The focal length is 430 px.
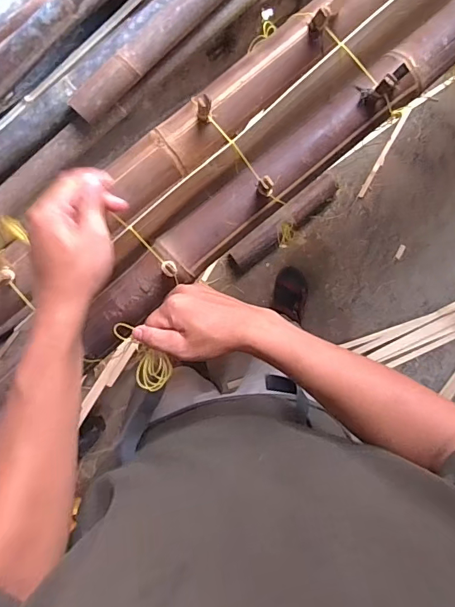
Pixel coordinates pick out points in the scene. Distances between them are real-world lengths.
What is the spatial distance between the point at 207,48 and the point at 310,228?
65.0cm

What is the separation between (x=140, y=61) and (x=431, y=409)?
90.2 cm

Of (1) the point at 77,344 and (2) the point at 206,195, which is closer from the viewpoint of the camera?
(1) the point at 77,344

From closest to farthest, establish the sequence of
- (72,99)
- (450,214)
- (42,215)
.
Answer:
(42,215)
(72,99)
(450,214)

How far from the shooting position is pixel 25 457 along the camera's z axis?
38.5 centimetres

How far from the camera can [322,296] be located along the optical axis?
4.834 feet

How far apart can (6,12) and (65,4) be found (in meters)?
0.209

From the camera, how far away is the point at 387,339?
1.471 m

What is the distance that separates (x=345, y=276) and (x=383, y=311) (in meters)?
0.174

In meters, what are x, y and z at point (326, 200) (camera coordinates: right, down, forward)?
(0.346, -0.360, 1.433)

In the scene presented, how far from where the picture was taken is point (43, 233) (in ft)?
1.261

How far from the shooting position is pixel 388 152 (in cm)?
142.4

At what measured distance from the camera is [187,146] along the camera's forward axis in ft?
1.719

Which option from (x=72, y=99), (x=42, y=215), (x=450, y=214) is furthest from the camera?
(x=450, y=214)

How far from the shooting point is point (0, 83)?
98.8 centimetres

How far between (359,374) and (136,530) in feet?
0.782

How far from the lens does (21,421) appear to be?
15.15 inches

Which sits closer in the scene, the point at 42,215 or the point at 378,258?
the point at 42,215

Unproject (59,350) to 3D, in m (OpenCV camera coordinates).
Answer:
(-0.138, 0.034, 0.389)

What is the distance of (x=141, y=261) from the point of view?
550 millimetres

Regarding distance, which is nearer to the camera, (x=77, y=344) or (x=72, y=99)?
(x=77, y=344)

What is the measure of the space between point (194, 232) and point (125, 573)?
1.147 ft

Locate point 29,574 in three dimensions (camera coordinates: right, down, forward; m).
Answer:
(-0.148, 0.200, 0.388)
